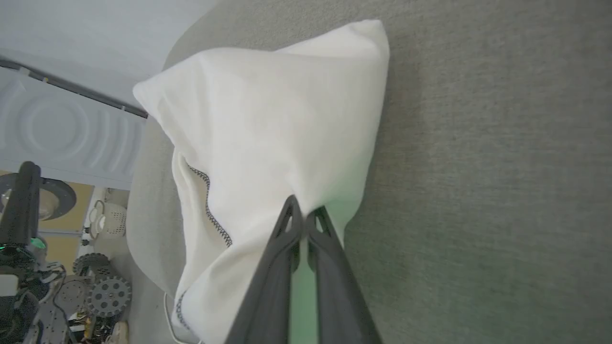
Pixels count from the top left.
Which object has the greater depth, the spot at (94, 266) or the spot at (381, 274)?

I think the spot at (94, 266).

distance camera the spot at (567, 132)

I'd estimate 8.7 cm.

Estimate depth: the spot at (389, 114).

13.4 cm from the camera.

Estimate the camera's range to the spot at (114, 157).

Roughly 127.3 cm.

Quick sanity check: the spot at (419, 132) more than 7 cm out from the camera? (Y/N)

Y.

